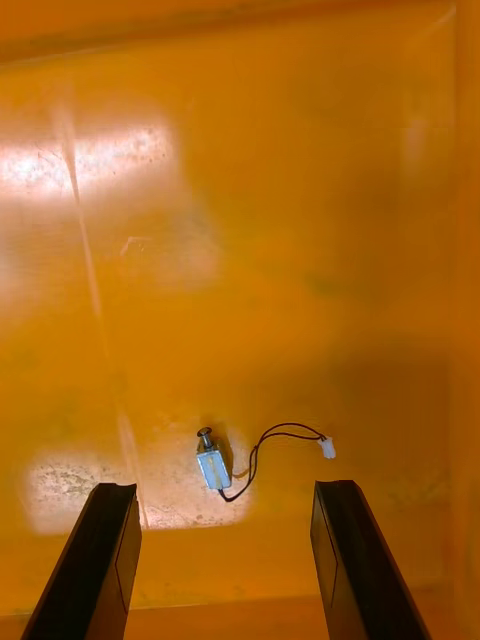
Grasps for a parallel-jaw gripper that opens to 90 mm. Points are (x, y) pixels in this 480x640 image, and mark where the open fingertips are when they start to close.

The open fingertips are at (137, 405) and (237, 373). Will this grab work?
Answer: No

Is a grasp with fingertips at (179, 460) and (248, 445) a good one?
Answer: Yes

